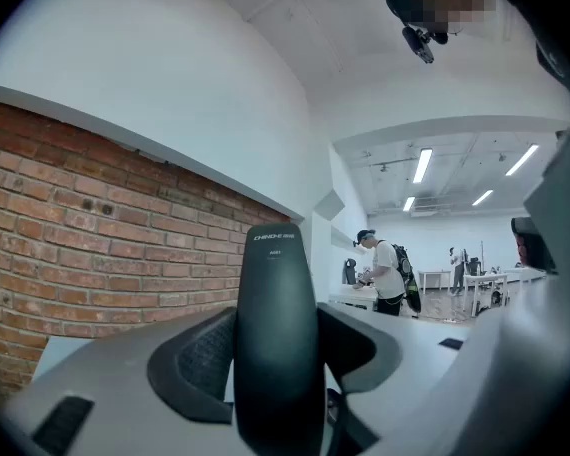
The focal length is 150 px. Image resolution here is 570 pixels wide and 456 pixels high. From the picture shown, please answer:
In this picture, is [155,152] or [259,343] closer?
[259,343]

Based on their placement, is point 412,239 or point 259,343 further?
point 412,239

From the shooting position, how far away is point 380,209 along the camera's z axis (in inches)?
175.63

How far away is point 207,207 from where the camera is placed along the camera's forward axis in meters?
0.618

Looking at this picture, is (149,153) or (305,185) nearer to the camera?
(149,153)

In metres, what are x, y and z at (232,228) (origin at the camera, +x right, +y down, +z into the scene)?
(-0.263, 0.002, 0.728)

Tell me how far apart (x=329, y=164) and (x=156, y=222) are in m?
1.123

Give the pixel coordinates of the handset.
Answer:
(276, 377)

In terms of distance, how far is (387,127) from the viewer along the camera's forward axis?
38.31 inches

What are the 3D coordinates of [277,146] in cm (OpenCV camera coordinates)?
(-4.1, -50.3, 86.5)

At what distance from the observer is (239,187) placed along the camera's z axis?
65.9 cm

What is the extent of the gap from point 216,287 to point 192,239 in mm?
248

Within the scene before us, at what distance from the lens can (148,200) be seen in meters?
0.412

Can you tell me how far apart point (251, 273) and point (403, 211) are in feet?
19.095

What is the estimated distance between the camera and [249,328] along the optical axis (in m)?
0.077

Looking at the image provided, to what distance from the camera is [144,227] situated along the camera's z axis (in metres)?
0.399

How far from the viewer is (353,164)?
2.809 m

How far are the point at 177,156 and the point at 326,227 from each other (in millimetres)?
1181
